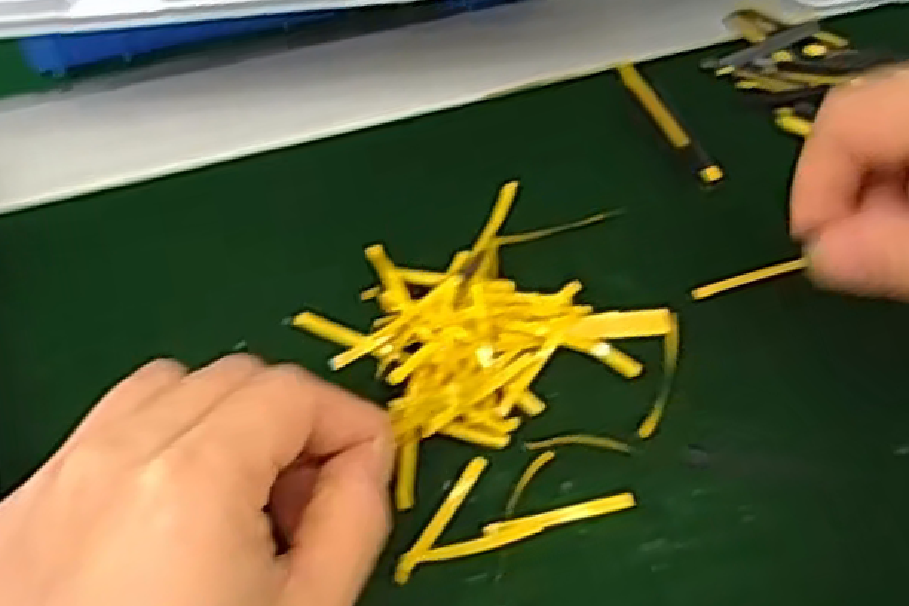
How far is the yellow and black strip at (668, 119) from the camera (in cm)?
34.4
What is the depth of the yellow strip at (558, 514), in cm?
27.7
